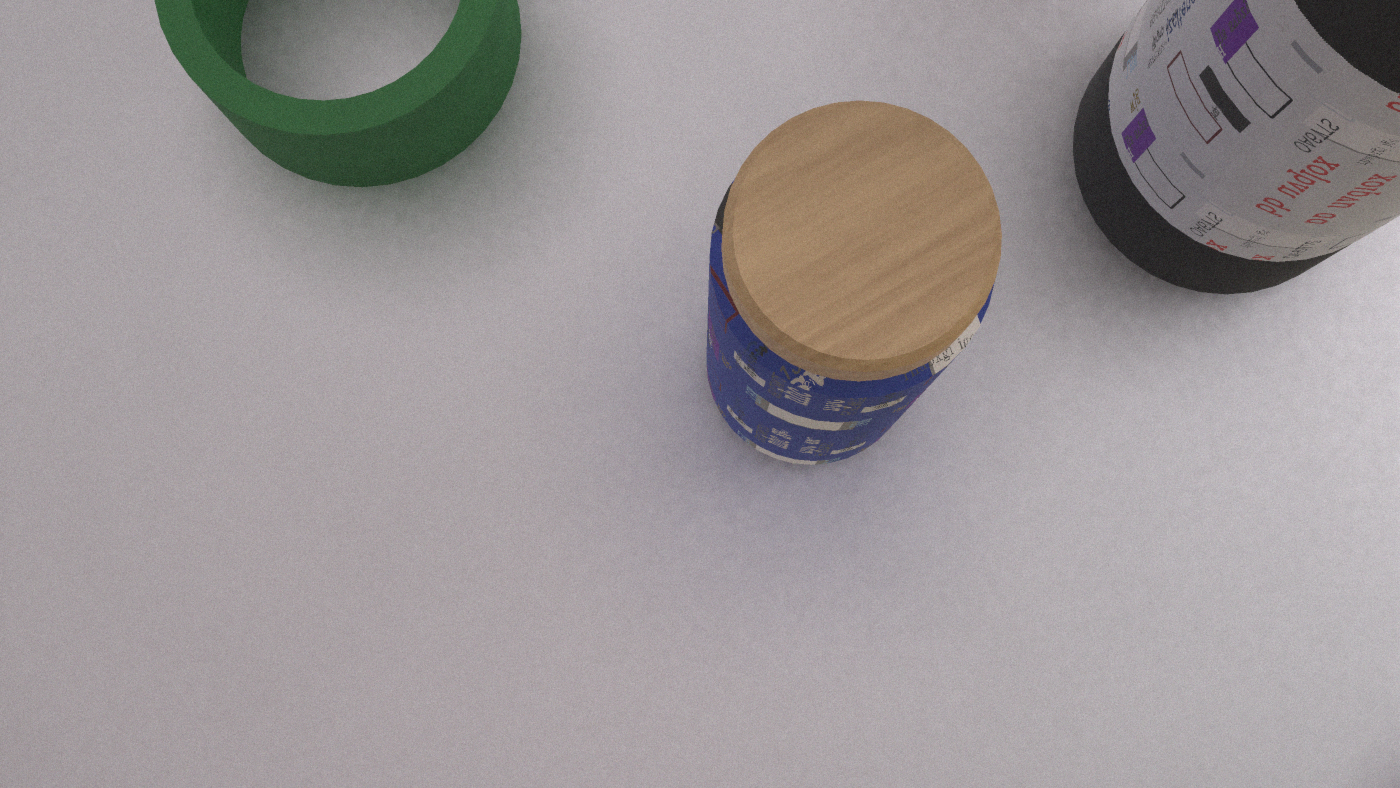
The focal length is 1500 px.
Figure out the depth difference between the point at (716, 354) and the closer point at (880, 114) -> 67 mm
The point at (450, 120) vs the point at (787, 368): how much deeper into the scene is the first? -> 118 mm
which is nearer, the point at (474, 116) or the jar at pixel (845, 277) -> the jar at pixel (845, 277)
What's the depth of the point at (1147, 3) in this frame? -> 393 mm
Can you tell how far the point at (709, 330) is from the camera? -> 368 mm
Distance from the point at (474, 116) to the jar at pixel (845, 277)? -> 183 mm
